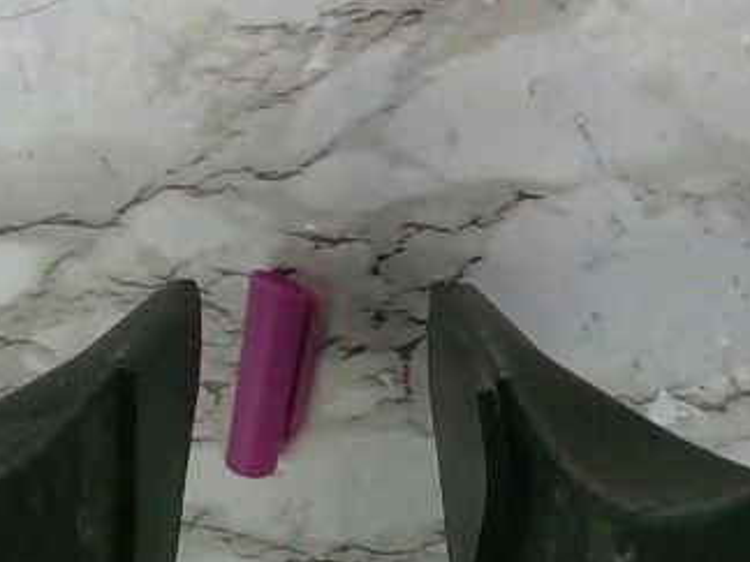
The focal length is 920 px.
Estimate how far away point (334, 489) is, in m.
0.192
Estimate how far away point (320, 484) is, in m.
0.193
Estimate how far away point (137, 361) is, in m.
0.104
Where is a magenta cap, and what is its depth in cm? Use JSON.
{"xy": [274, 371], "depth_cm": 18.2}
